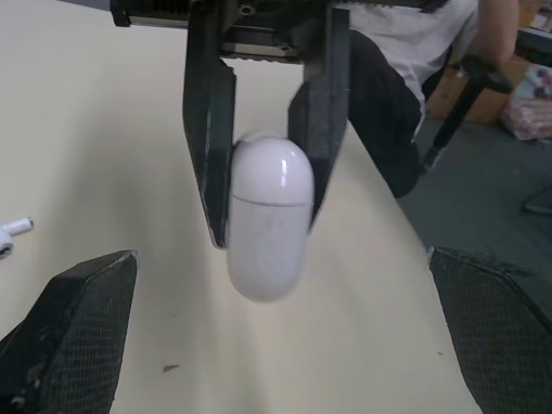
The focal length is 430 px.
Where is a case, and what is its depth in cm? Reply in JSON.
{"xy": [272, 223], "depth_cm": 9.4}
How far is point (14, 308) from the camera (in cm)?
16.4
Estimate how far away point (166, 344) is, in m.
0.166
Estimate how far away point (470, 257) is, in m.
0.087
